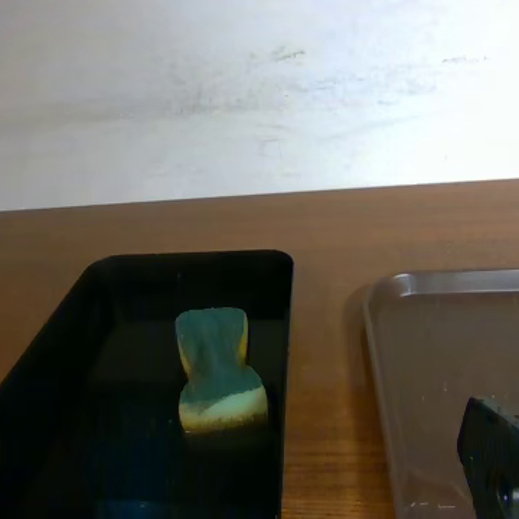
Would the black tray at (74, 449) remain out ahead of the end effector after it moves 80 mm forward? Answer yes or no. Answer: yes
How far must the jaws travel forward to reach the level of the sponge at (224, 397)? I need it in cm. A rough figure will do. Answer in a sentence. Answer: The sponge at (224, 397) lies ahead of the gripper tips, along the gripper axis, by 16 cm.
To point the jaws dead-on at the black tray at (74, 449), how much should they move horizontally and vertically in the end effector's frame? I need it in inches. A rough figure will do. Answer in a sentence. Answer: It's 4 in to the left and 7 in down in the gripper's frame.
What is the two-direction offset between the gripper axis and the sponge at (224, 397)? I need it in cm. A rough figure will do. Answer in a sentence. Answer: Move the gripper 1 cm to the left and 13 cm down.
